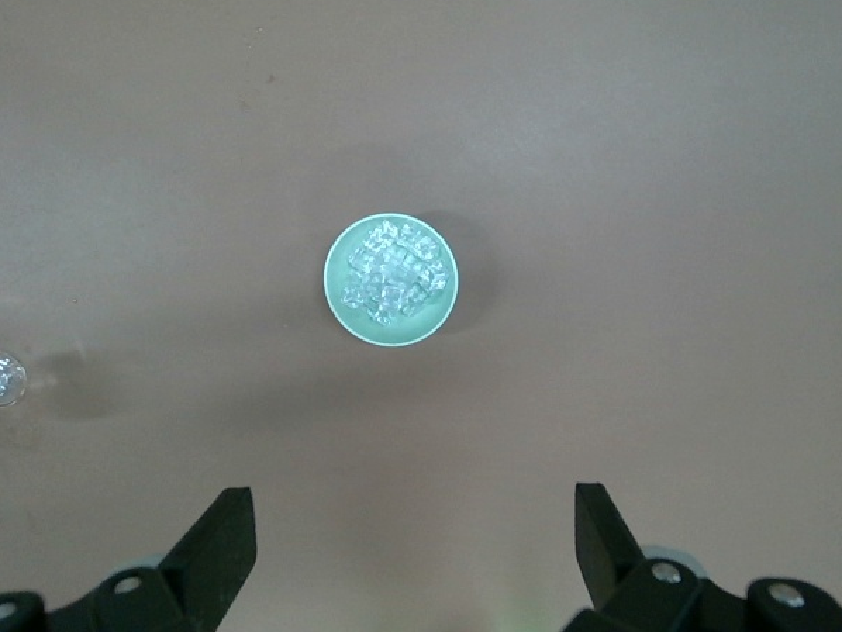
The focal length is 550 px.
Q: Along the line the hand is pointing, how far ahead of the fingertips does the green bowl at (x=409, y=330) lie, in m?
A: ~0.401 m.
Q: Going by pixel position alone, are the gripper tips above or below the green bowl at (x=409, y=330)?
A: Below.
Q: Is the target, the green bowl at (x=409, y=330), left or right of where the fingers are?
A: Left.
